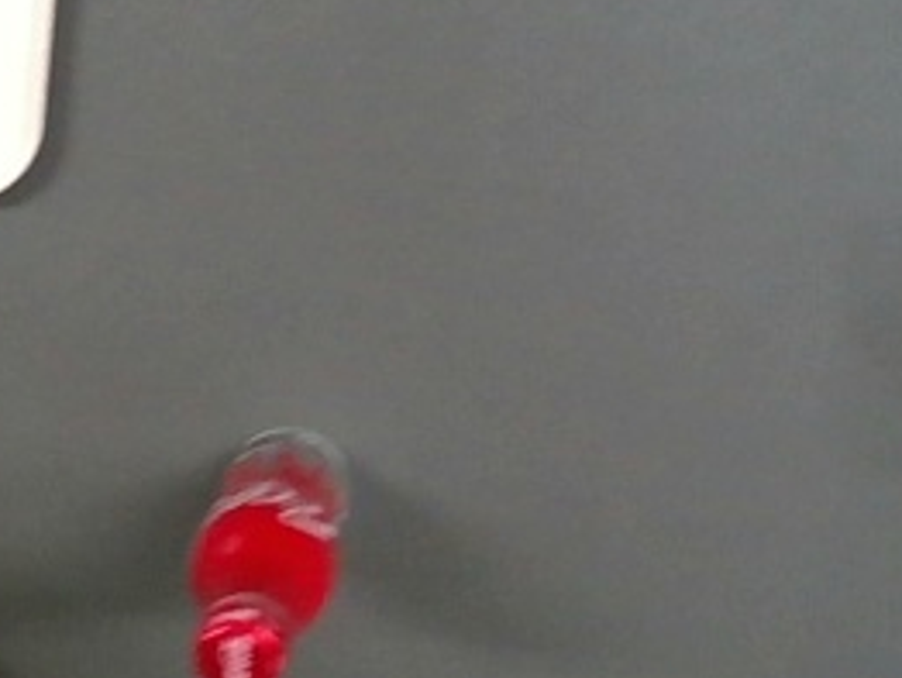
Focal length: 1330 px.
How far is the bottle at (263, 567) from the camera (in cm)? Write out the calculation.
Physical size ≈ 5.5 cm
Edge pixels: (189, 560), (340, 576)
Apparent size = √((340 − 189)² + (576 − 560)²) = 152 px
Distance = focal length × physical size / apparent size = 1330 × 5.5 / 152 = 48.1 cm
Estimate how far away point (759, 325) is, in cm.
57.0
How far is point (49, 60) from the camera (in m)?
0.55
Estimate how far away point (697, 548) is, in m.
0.59
